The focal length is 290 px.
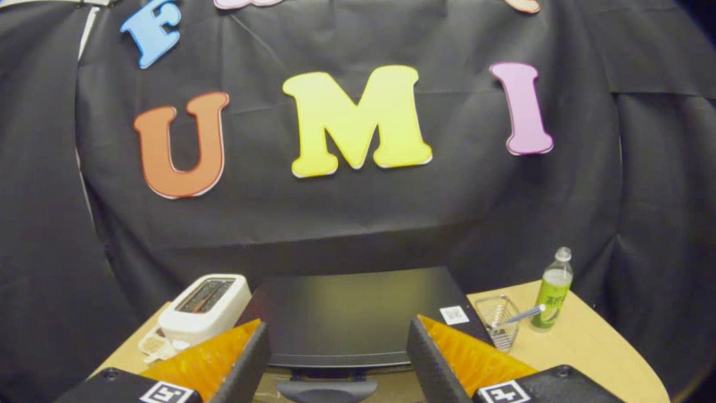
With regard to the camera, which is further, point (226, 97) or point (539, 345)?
point (226, 97)

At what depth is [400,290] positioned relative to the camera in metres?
0.390

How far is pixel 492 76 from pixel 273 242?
0.773m

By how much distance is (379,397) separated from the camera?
0.826ft

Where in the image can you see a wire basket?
(494, 318)

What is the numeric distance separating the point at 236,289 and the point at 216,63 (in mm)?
666

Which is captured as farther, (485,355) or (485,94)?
(485,94)

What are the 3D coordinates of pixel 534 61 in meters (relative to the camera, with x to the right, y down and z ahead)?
(0.547, -0.496, 0.645)

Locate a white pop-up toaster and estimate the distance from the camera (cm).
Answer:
(204, 306), 40.2 cm

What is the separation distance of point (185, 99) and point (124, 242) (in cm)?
52.8

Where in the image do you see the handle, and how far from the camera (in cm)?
(326,390), 22.0 cm

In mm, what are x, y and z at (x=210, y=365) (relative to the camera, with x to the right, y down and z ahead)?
(-57, 74, 84)

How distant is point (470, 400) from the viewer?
0.063m

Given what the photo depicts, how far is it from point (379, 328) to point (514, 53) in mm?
890

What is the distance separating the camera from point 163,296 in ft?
2.245

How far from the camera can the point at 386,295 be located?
37.9 cm

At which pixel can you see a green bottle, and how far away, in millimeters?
(553, 291), 403 millimeters

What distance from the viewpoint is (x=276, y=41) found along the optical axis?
0.640 meters

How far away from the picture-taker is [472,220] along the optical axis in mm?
685

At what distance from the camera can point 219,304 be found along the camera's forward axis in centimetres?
41.0

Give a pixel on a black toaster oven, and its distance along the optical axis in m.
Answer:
[356, 322], 0.321 m

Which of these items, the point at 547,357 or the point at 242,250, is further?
the point at 242,250
